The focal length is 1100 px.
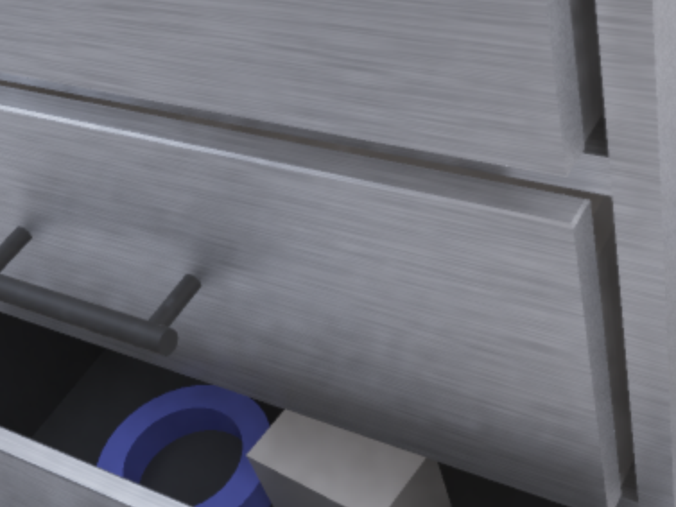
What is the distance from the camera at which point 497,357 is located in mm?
362

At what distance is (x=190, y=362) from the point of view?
0.492 metres

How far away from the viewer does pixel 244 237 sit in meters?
0.392

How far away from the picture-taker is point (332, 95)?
1.026 feet

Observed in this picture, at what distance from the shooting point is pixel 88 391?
0.751 metres

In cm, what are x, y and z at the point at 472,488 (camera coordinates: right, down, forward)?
(7.7, 13.4, 62.0)

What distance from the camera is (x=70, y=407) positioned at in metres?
0.744

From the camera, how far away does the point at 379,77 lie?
11.72 inches

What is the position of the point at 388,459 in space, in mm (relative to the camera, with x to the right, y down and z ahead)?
(26, 109, 574)

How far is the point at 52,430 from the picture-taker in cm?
73.2

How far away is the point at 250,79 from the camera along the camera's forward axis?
0.327 meters
